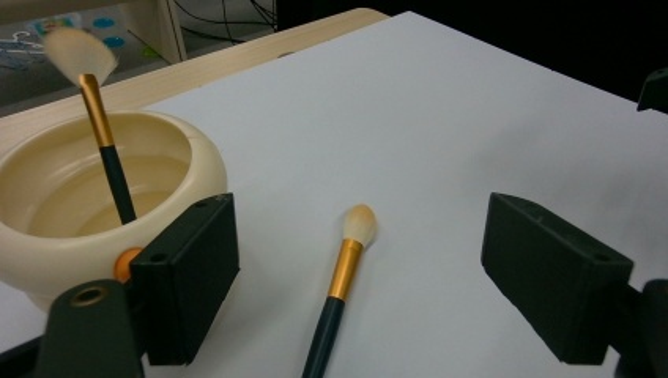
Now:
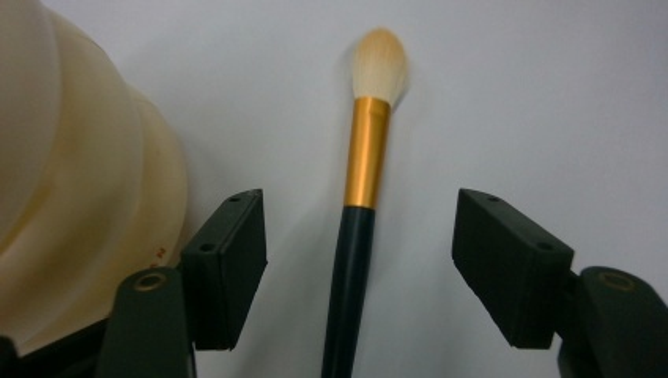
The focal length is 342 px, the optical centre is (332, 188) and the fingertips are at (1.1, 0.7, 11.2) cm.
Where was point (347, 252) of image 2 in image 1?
[325, 324]
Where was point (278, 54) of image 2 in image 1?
[302, 208]
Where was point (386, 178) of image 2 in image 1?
[355, 287]
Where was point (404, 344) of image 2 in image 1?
out of view
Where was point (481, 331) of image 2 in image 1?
out of view
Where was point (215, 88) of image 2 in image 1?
[261, 219]
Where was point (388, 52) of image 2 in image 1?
[365, 216]
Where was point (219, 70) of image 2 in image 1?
[267, 210]
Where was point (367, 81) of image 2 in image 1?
[351, 230]
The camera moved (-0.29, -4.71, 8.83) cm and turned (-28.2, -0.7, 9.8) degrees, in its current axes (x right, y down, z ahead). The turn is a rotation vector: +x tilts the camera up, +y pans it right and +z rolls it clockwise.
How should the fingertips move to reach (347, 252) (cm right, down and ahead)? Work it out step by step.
In image 1: (325, 324)
Lens distortion: small
With the camera's turn undone = (325, 324) rotated by (28.2, 0.7, -9.8) degrees = (337, 149)
Parallax in y = 149 - 252 = -103 px
Pixels from centre = 149 - 188 = -39 px
Depth = (focal length * move down - pixels from centre * move ahead) / parallax = (342 * (-4.71) - (-39) * 8.83) / (-103) = (-1610.82 - (-344.37)) / (-103) = -1266.45 / (-103) = 12.3 cm
Right of the camera = (x - centre x) * depth / focal length = (347 - 332) * 12.3 / 342 = 0.5 cm
Down from the camera = (y - centre y) * depth / focal length = (252 - 188) * 12.3 / 342 = 2.3 cm
Offset = (right, down, depth) - fingertips = (0.5, 2.3, 12.3) - (1.1, 0.7, 11.2) = (-0.6, 1.6, 1.1) cm
Between the fingers? no
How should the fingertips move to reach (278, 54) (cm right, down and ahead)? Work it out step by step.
In image 1: (302, 208)
Lens distortion: small
With the camera's turn undone = (302, 208) rotated by (28.2, 0.7, -9.8) degrees = (292, 36)
Parallax in y = 36 - 54 = -18 px
Pixels from centre = 36 - 188 = -152 px
Depth = (focal length * move down - pixels from centre * move ahead) / parallax = (342 * (-4.71) - (-152) * 8.83) / (-18) = (-1610.82 - (-1342.16)) / (-18) = -268.66 / (-18) = 14.9 cm
Right of the camera = (x - centre x) * depth / focal length = (278 - 332) * 14.9 / 342 = -2.4 cm
Down from the camera = (y - centre y) * depth / focal length = (54 - 188) * 14.9 / 342 = -5.8 cm
Offset = (right, down, depth) - fingertips = (-2.4, -5.8, 14.9) - (1.1, 0.7, 11.2) = (-3.5, -6.5, 3.7) cm
Between the fingers? no
